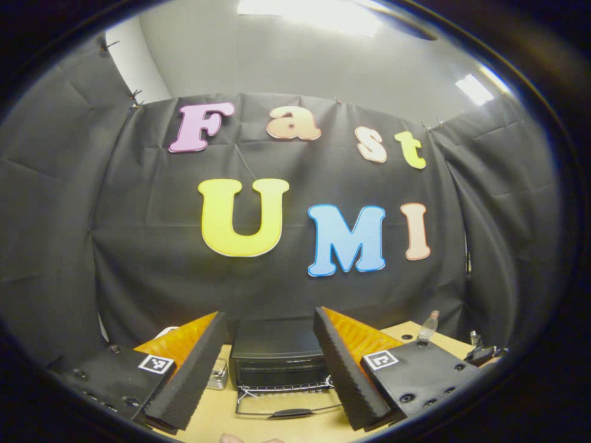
Is pixel <416, 270> or is the black electric oven at <276, 354> the farther one from the camera? The more distant is pixel <416, 270>.
Pixel <218, 85> — depth? Depth: 1887 mm.
please estimate depth for pixel <152, 298> 595 mm, roughly.
Is pixel <204, 82> or pixel <345, 123> the nearer one? It looks like pixel <345, 123> is nearer.
